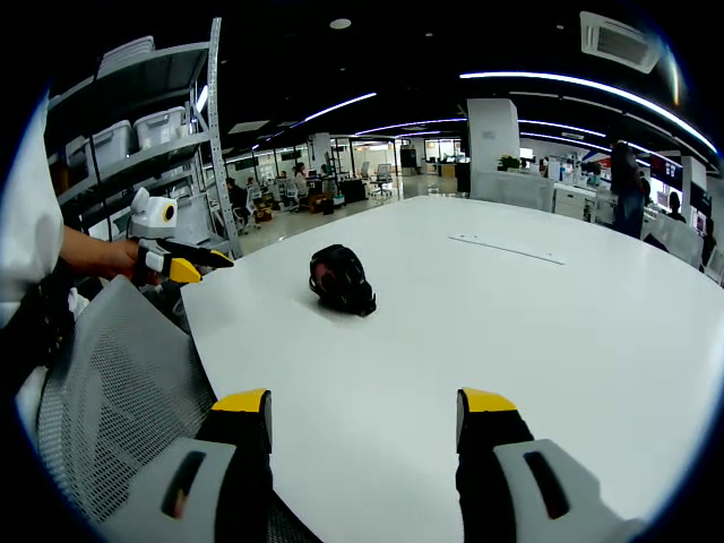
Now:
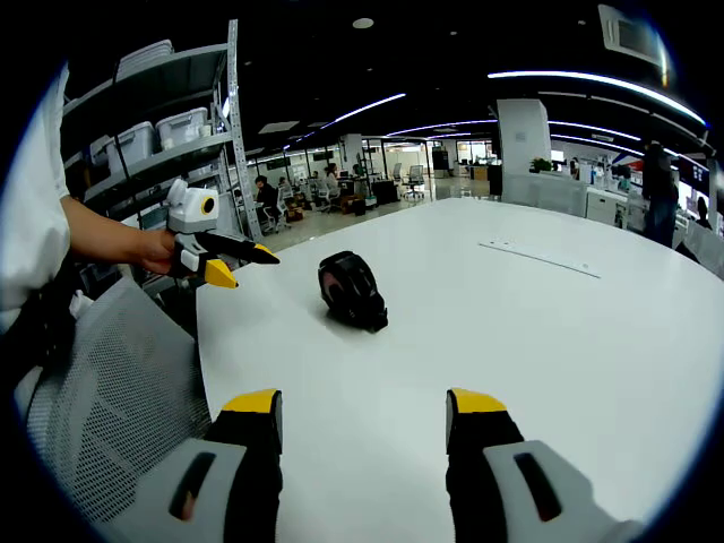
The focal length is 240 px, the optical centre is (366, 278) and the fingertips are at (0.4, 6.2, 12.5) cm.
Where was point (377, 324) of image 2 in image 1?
[367, 309]
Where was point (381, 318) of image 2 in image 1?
[371, 303]
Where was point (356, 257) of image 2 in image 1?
[346, 249]
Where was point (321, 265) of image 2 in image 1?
[314, 257]
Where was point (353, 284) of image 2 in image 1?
[345, 272]
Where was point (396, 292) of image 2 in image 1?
[379, 284]
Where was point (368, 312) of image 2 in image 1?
[358, 299]
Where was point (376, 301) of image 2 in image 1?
[365, 288]
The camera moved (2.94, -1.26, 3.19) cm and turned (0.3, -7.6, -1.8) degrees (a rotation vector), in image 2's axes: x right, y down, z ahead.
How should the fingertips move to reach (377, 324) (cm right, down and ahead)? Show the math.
Same point in image 1: (367, 309)
Lens distortion: small
Without the rotation = (367, 309) rotated by (-0.3, 7.6, 1.8) degrees = (398, 311)
Disparity in x = 398 − 377 = 21 px
Pixels from centre = 398 − 366 = 32 px
Depth = (focal length × move right − pixels from centre × move ahead) / disparity = (240 × 2.94 − 32 × 3.19) / 21 = (705.6 − 102.08) / 21 = 603.52 / 21 = 28.7 cm
Right of the camera = (x − centre x) × depth / focal length = (377 − 366) × 28.7 / 240 = 1.3 cm
Down from the camera = (y − centre y) × depth / focal length = (324 − 278) × 28.7 / 240 = 5.5 cm
From the fingertips = (right, down, depth) − fingertips = (1.3, 5.5, 28.7) − (0.4, 6.2, 12.5) = (0.9, -0.7, 16.2) cm
Between the fingers? no
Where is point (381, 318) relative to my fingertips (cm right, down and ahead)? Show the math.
Same point in image 1: (371, 303)
Lens distortion: small
Without the rotation = (371, 303) rotated by (-0.3, 7.6, 1.8) degrees = (402, 305)
Disparity in x = 402 − 381 = 21 px
Pixels from centre = 402 − 366 = 36 px
Depth = (focal length × move right − pixels from centre × move ahead) / disparity = (240 × 2.94 − 36 × 3.19) / 21 = (705.6 − 114.84) / 21 = 590.76 / 21 = 28.1 cm
Right of the camera = (x − centre x) × depth / focal length = (381 − 366) × 28.1 / 240 = 1.8 cm
Down from the camera = (y − centre y) × depth / focal length = (318 − 278) × 28.1 / 240 = 4.7 cm
From the fingertips = (right, down, depth) − fingertips = (1.8, 4.7, 28.1) − (0.4, 6.2, 12.5) = (1.4, -1.5, 15.6) cm
Between the fingers? no
